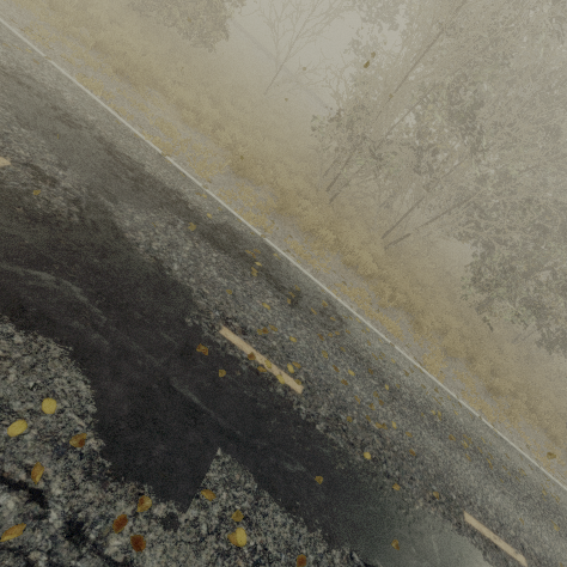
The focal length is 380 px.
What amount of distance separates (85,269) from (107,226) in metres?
1.00

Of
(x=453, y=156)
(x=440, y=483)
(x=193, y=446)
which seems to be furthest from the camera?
(x=453, y=156)

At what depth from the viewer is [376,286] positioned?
11.4 m

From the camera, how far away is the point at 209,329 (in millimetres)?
5454

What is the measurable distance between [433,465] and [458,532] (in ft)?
3.43

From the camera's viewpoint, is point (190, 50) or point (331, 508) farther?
point (190, 50)

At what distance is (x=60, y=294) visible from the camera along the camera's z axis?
445 cm

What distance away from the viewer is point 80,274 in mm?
4798

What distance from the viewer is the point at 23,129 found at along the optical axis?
238 inches

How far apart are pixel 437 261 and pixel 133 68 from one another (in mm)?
14600

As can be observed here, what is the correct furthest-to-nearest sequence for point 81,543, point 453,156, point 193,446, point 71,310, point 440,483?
point 453,156 → point 440,483 → point 71,310 → point 193,446 → point 81,543

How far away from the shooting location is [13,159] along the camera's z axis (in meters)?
5.47

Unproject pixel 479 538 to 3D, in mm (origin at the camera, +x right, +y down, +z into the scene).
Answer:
(3142, 4085, 5819)

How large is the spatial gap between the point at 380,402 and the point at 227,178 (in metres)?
6.79

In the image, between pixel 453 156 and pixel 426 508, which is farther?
pixel 453 156

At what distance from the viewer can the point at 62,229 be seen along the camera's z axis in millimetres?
5125

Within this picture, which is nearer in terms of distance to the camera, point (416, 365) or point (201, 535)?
point (201, 535)

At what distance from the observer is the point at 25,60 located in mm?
7614

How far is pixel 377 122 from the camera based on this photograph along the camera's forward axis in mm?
12656

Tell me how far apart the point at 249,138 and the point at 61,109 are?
6.98 metres

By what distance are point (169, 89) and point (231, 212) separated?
557cm

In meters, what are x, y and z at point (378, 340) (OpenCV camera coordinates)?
(2.24, 1.32, 8.73)

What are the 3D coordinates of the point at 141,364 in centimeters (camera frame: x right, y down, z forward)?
(-157, 91, 444)
